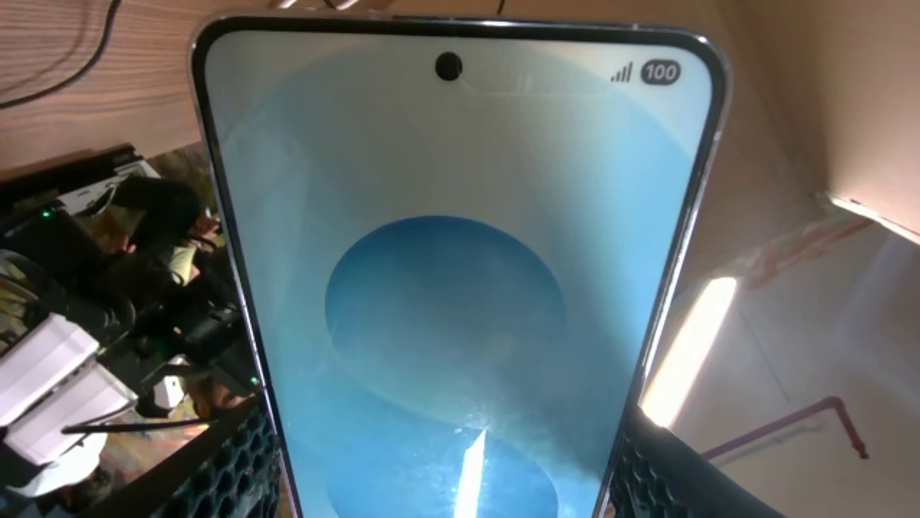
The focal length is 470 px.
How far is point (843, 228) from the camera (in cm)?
240.3
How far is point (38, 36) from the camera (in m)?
0.274
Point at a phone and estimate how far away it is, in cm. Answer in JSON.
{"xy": [462, 158], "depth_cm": 6.6}
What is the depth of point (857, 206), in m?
0.804
